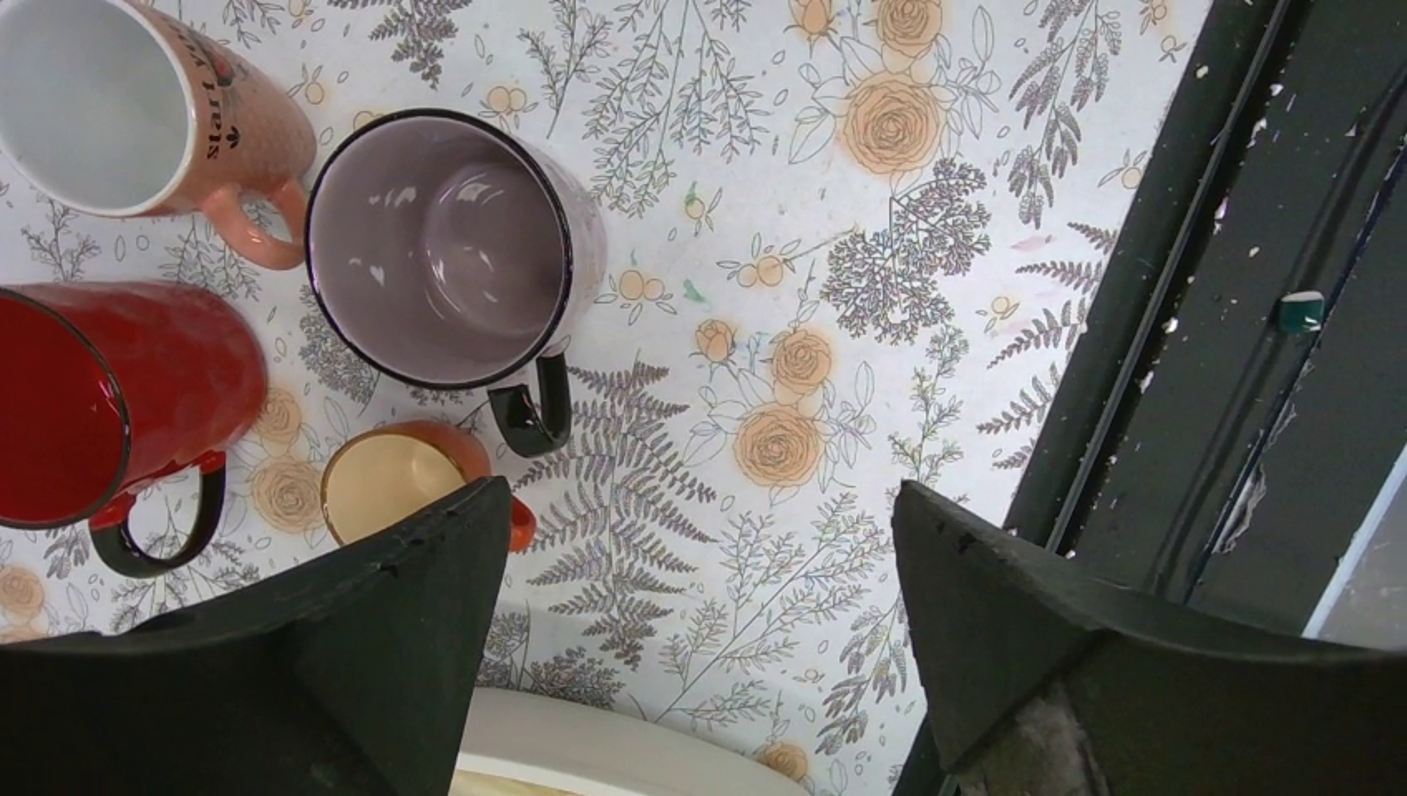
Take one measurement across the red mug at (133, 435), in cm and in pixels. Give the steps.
Physical size ≈ 11.6 cm
Endpoints: (133, 282), (133, 576)
Size in the image = 576 - 282 = 294 px
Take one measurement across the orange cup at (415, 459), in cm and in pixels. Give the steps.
Physical size ≈ 6.3 cm
Endpoints: (323, 506), (467, 434)
Size in the image = sqrt((467 - 323)^2 + (506 - 434)^2) = 161 px
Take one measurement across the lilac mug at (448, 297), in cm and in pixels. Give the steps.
Physical size ≈ 8.7 cm
Endpoints: (400, 378), (535, 155)
Size in the image = sqrt((535 - 400)^2 + (378 - 155)^2) = 261 px
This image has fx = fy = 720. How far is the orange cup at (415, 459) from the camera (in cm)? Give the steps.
Distance from the camera = focal length * physical size / size in the image = 720 * 6.3 / 161 = 28.2 cm
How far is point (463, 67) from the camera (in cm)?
29.7
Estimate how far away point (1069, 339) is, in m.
0.315
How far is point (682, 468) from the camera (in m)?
0.335
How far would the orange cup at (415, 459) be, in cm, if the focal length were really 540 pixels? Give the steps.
Distance from the camera = focal length * physical size / size in the image = 540 * 6.3 / 161 = 21.1 cm
